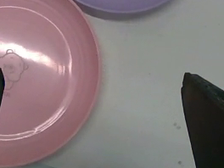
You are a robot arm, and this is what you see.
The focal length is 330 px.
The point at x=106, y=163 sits 15 inches from the camera.
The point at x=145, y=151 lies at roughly 15 inches from the camera.
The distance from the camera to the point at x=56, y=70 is 14 inches.
